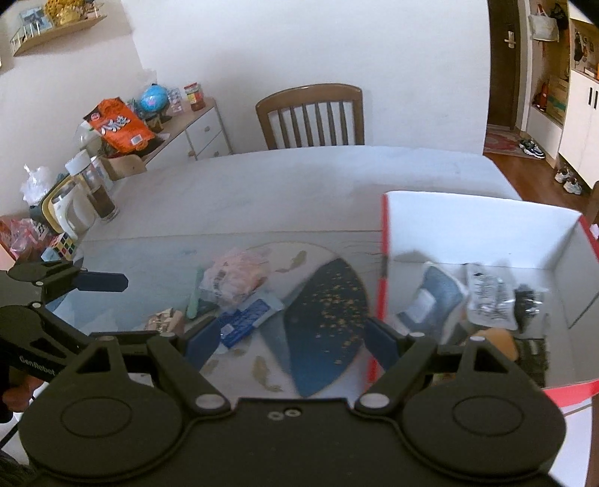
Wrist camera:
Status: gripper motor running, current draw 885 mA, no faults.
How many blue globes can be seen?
One
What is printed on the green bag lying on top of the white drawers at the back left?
The bag on the drawers is orange, not green, and its print is too unclear to read.
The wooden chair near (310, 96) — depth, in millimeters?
1034
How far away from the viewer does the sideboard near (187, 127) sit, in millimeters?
997
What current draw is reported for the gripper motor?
885 mA
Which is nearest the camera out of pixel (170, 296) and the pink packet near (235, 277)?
pink packet near (235, 277)
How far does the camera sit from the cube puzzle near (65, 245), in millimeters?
537
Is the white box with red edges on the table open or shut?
Open
